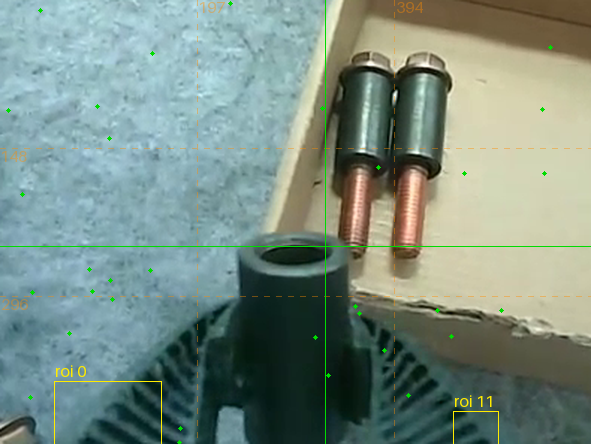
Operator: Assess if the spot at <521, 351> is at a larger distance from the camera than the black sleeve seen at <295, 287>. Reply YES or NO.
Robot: YES.
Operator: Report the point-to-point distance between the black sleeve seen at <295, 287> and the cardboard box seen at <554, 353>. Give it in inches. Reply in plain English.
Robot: 4.0 inches or so.
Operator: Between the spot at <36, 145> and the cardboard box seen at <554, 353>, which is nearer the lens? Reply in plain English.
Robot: I'd say the cardboard box seen at <554, 353>.
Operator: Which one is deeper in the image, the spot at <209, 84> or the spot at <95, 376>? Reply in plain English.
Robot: The spot at <209, 84>, it's more distant.
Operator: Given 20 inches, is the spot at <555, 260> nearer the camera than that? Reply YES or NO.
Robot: YES.
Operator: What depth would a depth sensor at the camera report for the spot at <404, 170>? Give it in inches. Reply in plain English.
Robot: 8.8 inches.
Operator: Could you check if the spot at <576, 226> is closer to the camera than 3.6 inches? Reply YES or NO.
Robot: NO.
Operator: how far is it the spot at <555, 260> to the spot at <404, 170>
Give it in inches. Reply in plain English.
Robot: Approximately 2.3 inches.
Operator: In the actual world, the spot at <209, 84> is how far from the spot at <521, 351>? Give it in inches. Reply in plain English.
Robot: Somewhere around 5.7 inches.
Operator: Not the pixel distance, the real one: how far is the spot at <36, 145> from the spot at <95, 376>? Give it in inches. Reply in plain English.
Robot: Close to 3.3 inches.
